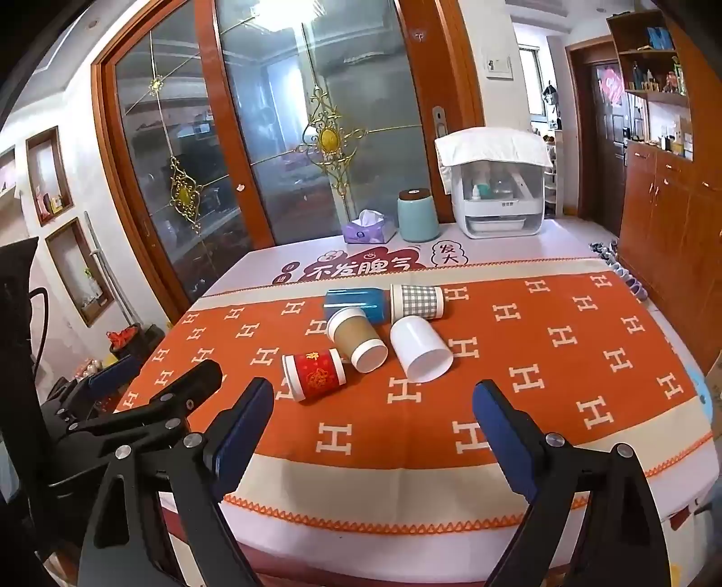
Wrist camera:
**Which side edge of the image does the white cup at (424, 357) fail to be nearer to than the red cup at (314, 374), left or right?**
Left.

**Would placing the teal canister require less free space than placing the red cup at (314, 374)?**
No.

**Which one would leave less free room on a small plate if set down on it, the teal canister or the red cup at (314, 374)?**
The teal canister.

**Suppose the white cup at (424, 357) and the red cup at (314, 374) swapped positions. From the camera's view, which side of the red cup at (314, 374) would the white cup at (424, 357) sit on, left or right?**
Left.

